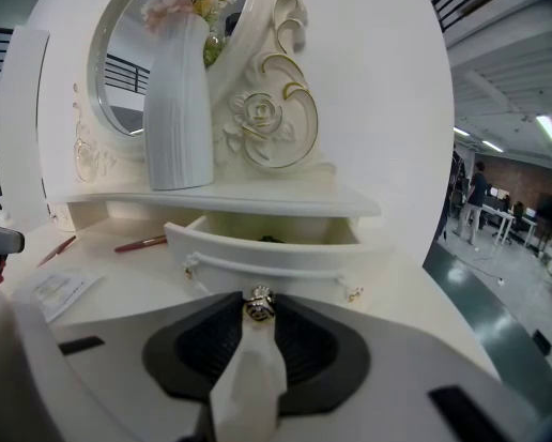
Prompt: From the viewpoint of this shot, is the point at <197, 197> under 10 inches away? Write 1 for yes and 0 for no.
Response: 1

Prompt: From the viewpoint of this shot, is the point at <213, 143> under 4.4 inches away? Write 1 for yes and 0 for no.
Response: 0

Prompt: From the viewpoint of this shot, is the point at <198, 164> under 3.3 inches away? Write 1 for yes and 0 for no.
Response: 0

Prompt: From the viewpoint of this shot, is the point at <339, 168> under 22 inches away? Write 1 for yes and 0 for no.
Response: 1

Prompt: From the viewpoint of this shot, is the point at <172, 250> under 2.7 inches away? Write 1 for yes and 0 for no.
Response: 0

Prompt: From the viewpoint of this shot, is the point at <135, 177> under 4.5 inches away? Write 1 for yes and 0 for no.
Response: 0

